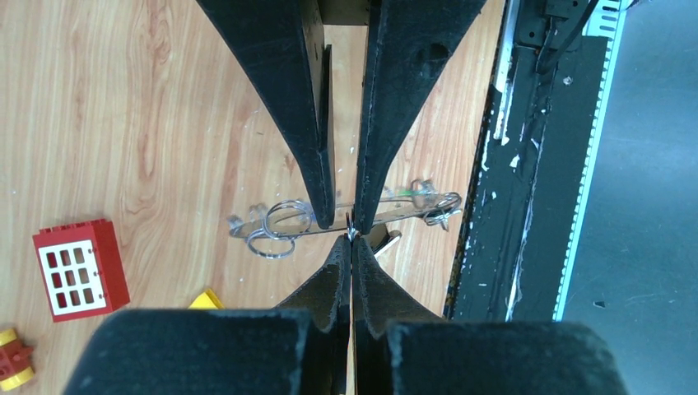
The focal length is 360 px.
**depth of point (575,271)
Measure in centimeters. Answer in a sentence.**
Looking through the camera, point (575,271) is about 41.3 centimeters away.

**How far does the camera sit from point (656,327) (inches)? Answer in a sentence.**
The camera is separated from point (656,327) by 16.6 inches.

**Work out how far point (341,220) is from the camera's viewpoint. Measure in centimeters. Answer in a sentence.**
The estimated depth of point (341,220) from the camera is 40.3 centimeters.

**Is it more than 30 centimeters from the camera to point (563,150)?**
yes

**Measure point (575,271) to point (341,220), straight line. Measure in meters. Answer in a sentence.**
From point (575,271) to point (341,220) it is 0.281 meters.

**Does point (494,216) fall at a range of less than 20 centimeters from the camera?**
no

